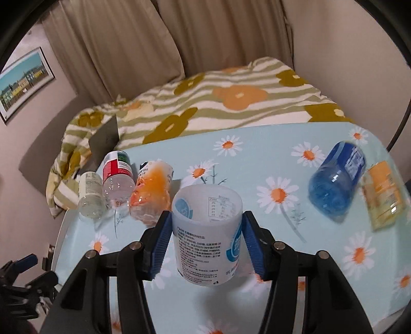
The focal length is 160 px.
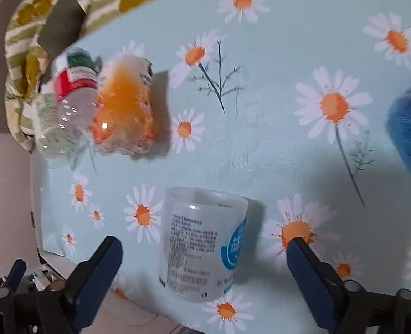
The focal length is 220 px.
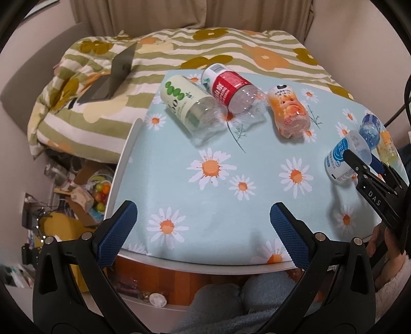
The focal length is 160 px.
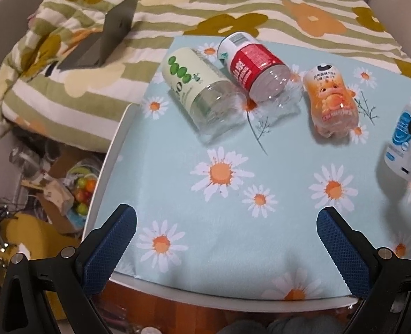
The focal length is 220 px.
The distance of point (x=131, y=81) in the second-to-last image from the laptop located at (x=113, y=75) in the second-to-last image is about 144 mm.
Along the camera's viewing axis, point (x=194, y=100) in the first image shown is 760 mm out.
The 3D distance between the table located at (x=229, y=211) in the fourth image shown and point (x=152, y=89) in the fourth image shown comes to 201 mm.
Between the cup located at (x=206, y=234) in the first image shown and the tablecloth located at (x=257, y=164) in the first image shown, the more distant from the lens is the tablecloth.
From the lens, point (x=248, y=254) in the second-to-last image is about 161 mm away.
